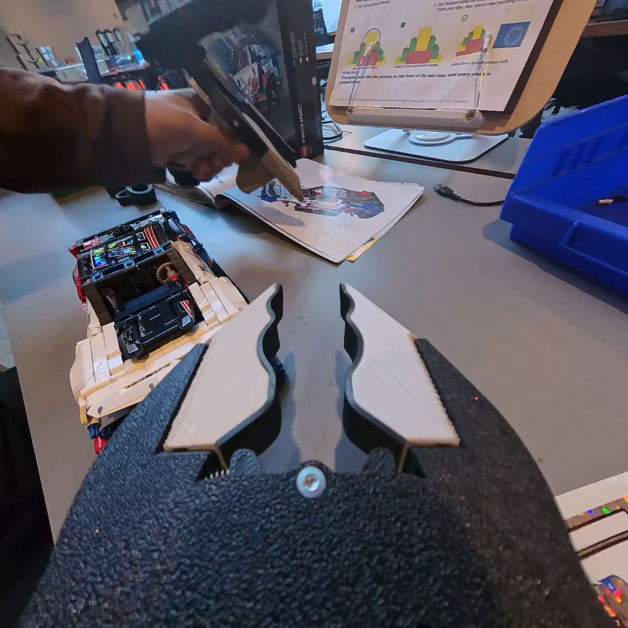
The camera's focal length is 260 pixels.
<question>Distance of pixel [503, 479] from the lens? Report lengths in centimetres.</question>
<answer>5.6</answer>
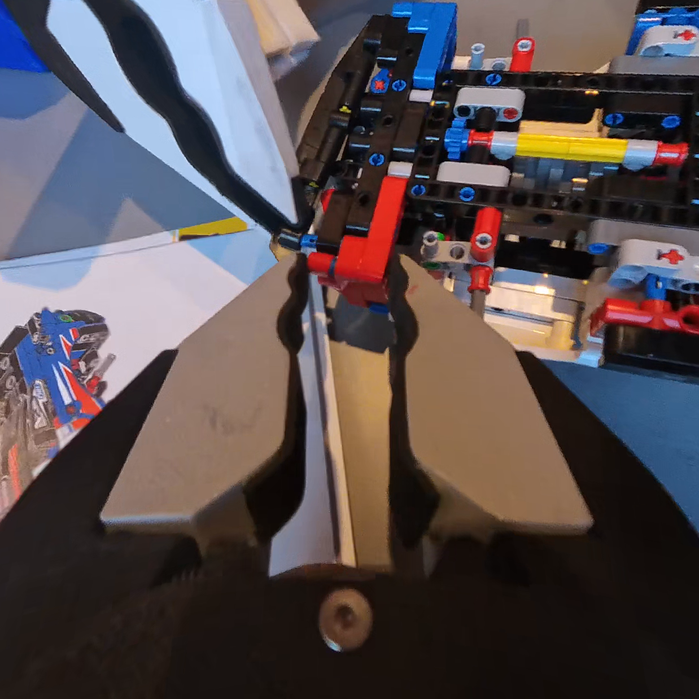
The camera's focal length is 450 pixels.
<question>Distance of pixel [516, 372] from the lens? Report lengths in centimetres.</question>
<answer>8.9</answer>
